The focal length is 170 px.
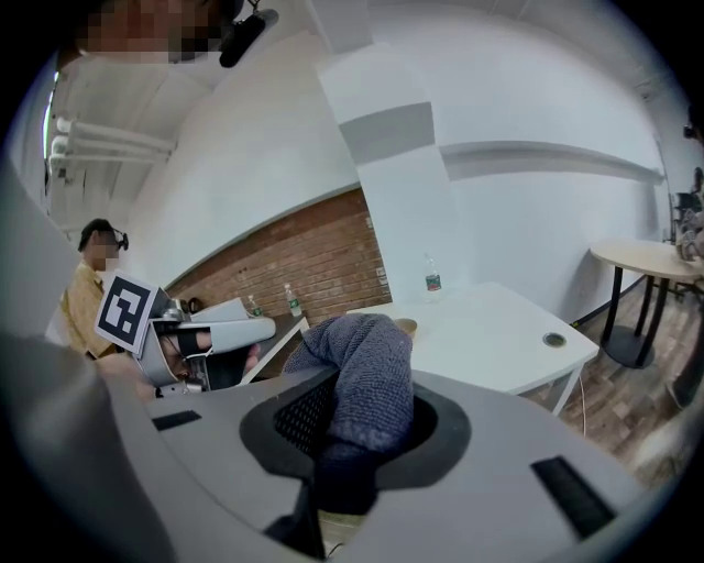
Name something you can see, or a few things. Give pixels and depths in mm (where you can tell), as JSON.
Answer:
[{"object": "bowl", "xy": [407, 328]}, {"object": "cloth", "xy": [365, 374], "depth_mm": 70}]

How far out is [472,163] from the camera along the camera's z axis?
0.74m

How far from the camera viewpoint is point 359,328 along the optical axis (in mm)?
98

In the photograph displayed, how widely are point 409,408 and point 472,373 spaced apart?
1.195 feet

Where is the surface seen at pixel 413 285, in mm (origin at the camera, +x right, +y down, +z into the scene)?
(285, 23, 798)

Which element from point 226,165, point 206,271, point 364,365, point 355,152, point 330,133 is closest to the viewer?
point 364,365

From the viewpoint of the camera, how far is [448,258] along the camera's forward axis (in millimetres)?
737

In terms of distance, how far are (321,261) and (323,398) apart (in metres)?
1.01

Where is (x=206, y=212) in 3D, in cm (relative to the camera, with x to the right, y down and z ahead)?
(-117.0, -53.5, 99.2)

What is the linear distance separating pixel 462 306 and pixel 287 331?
2.974 feet

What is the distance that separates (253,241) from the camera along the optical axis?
1114 millimetres

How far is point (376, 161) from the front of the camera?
2.269 feet

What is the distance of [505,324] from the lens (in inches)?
15.08

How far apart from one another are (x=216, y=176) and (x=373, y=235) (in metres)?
1.27

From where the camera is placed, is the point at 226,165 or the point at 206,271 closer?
the point at 226,165

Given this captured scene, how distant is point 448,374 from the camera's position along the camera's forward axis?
0.32m

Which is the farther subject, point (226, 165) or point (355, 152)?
point (226, 165)

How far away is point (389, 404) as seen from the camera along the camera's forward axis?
0.06m
